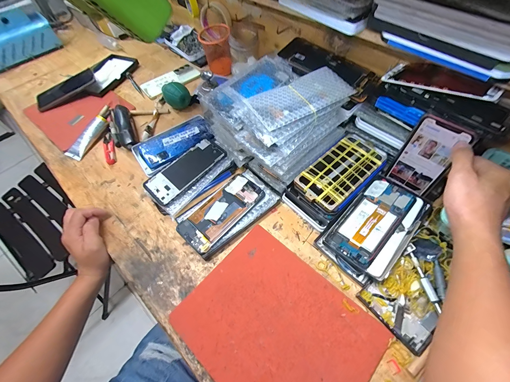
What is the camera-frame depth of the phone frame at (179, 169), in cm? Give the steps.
Edge pixels: (151, 197), (216, 144)
True size across the view ≈ 16.5 cm
Size in the image = sqrt((216 - 151)^2 + (197 - 144)^2) = 84 px
Focal length ≈ 240 px
Depth = focal length * true size / size in the image = 240 * 16.5 / 84 = 47.1 cm
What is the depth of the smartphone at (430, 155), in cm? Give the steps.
Edge pixels: (452, 122), (408, 190)
True size across the view ≈ 12.8 cm
Size in the image = sqrt((452 - 408)^2 + (190 - 122)^2) = 81 px
Depth = focal length * true size / size in the image = 240 * 12.8 / 81 = 37.9 cm
